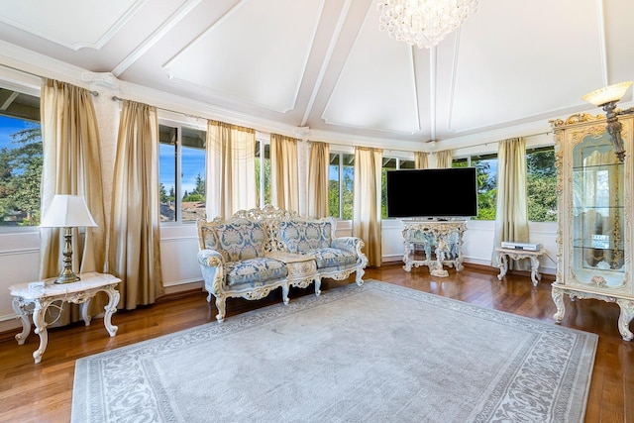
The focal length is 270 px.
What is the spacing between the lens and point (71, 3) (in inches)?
91.0

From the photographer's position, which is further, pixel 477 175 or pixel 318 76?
pixel 477 175

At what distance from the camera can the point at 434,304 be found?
330 centimetres

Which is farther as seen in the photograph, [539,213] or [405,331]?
[539,213]

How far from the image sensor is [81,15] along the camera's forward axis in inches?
94.3

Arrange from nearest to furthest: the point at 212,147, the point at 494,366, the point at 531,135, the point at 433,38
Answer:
the point at 494,366 < the point at 433,38 < the point at 212,147 < the point at 531,135

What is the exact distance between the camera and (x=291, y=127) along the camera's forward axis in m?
4.80

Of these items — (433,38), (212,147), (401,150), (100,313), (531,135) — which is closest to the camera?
(433,38)

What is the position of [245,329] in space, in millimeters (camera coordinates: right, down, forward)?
(-697, 1143, 2637)

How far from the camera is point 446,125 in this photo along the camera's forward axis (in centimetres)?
517

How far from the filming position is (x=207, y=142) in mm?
3855

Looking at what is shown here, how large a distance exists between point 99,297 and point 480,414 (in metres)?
3.53

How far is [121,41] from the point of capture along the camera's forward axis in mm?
2650

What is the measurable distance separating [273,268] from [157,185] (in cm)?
184

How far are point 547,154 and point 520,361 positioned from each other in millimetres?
4146

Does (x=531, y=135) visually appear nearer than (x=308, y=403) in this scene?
No

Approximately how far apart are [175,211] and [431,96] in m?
4.33

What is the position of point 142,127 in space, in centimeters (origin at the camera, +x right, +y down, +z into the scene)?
(-210, -101, 326)

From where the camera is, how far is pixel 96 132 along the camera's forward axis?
2936 mm

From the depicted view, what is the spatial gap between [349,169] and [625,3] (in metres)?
3.98

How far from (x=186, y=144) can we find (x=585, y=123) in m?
4.69

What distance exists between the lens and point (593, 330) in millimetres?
2609

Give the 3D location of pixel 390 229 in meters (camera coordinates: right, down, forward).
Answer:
(1.59, 0.38, 5.87)
